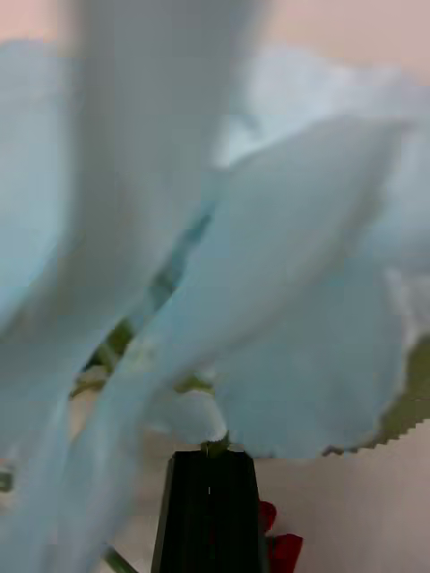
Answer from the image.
> depth of the spot at (291, 544)
Give it in m. Just the number.
0.144
> For my depth test, please say which of the spot at (382, 38) and the spot at (371, 508) is the farther object.
spot at (382, 38)
> If I'm looking through this camera, how far away is the spot at (313, 471), in m? Just the number.
0.148
